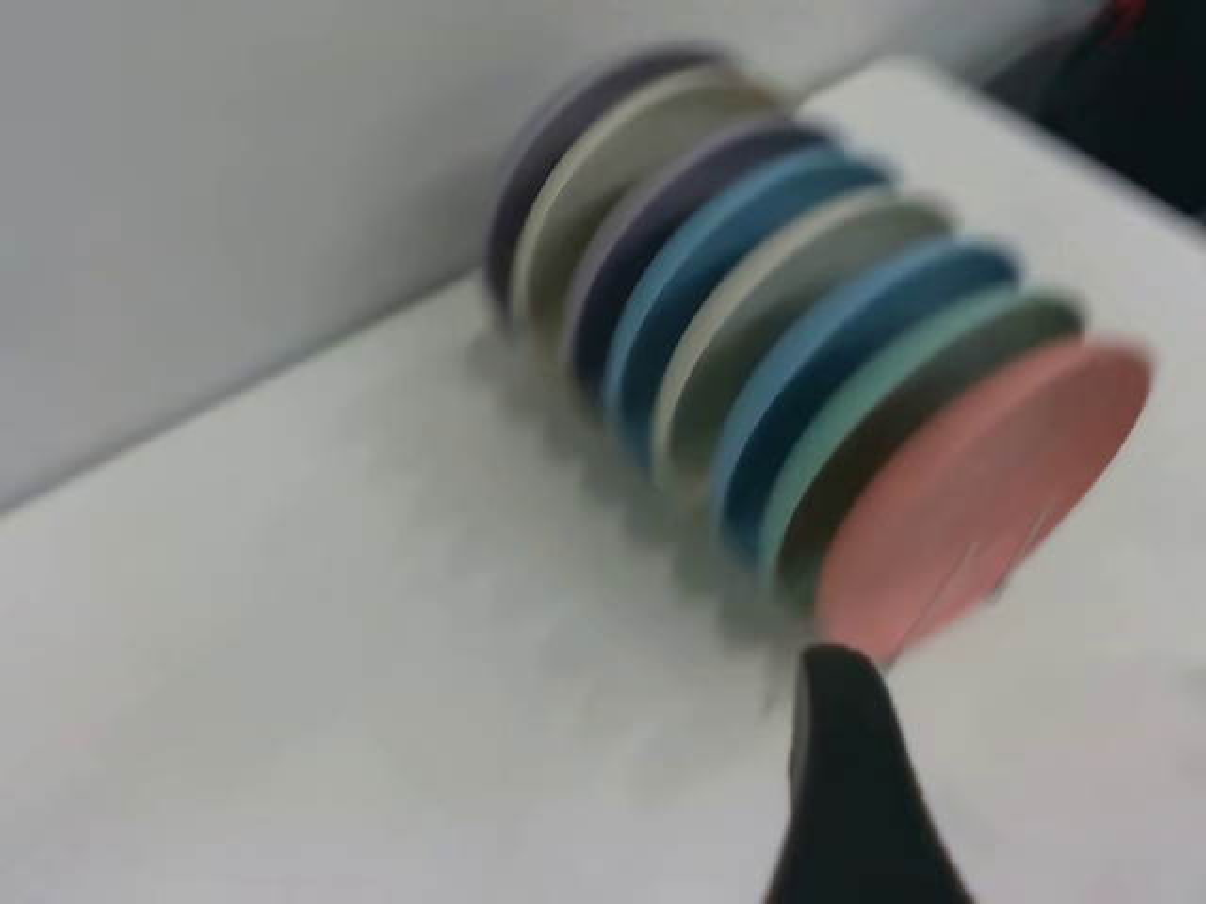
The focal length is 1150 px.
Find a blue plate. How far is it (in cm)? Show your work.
Position in the image: (924, 281)
Edges: (713, 503), (963, 242)
Apparent span = sqrt((963 - 713)^2 + (503 - 242)^2) = 361 px
Actual span ≈ 14.6 cm
Distance from the camera = focal length * actual span / apparent span = 1150 * 14.6 / 361 = 46.5 cm
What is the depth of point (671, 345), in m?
0.50
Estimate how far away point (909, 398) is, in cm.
44.1
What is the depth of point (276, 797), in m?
0.51
